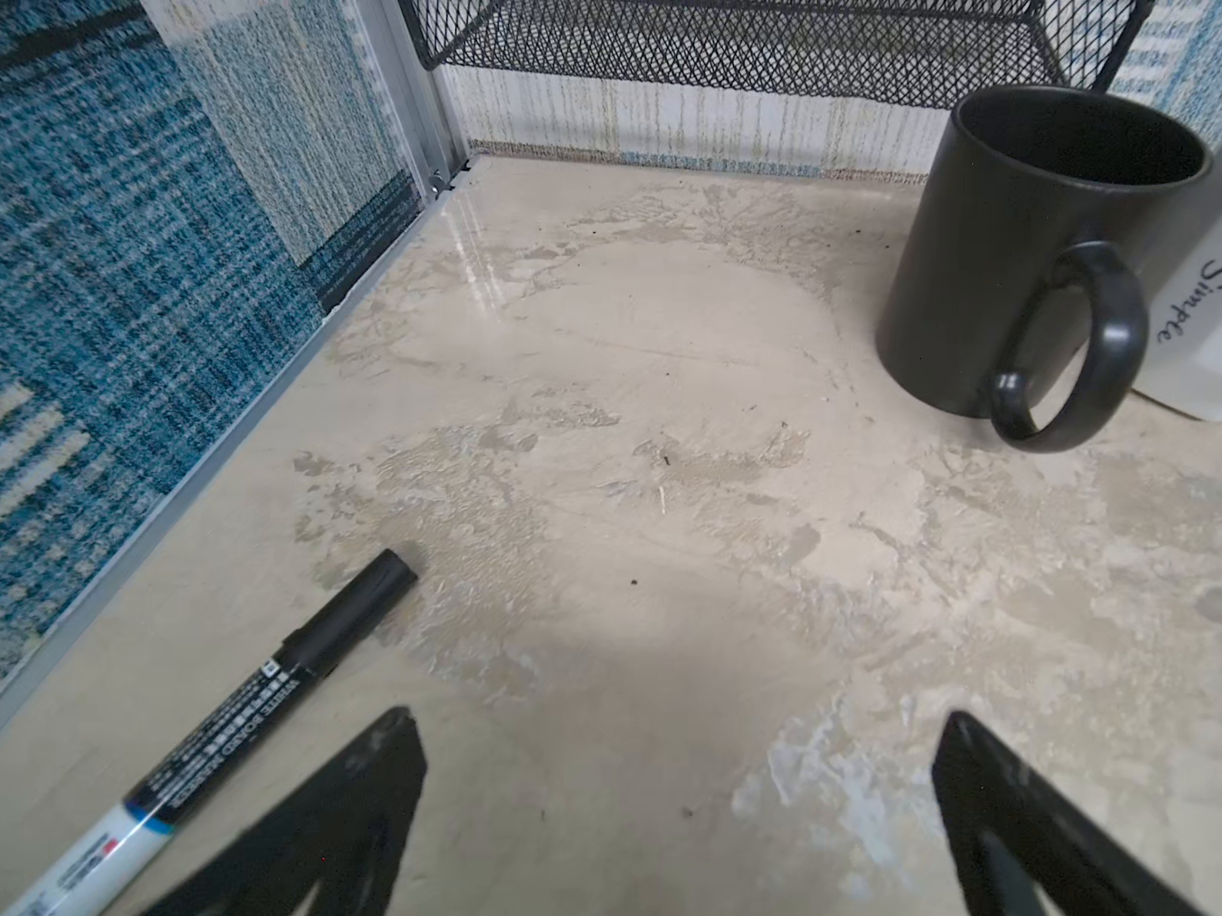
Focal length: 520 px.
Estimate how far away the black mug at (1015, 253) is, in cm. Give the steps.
True span ≈ 8.0 cm
Endpoints: (914, 219), (1143, 298)
Span in the image = √((1143 - 914)² + (298 - 219)²) = 242 px
Depth = focal length × true span / span in the image = 520 × 8.0 / 242 = 17.2 cm
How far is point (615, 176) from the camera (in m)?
0.366
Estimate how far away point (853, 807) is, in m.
0.143
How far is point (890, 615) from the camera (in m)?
0.176
